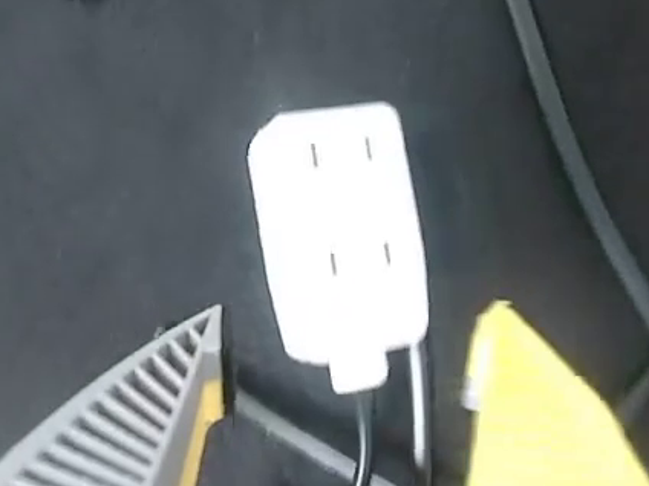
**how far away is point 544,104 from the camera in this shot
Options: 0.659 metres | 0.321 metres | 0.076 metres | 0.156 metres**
0.156 metres

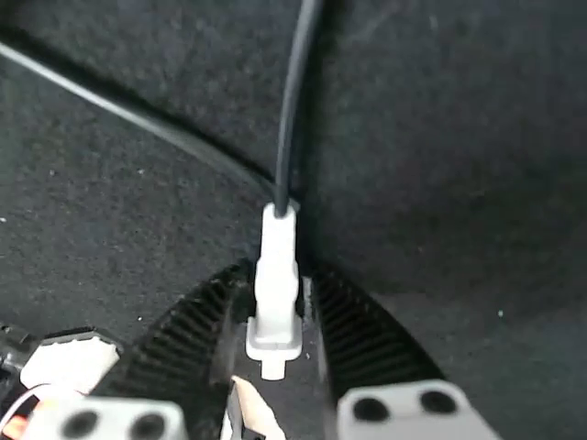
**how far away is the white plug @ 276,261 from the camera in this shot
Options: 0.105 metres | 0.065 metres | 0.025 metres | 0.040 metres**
0.105 metres

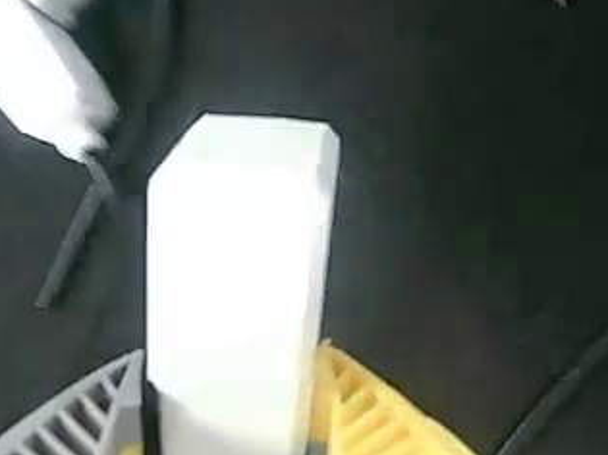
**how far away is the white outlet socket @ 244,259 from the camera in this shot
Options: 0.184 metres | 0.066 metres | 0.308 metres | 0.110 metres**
0.110 metres

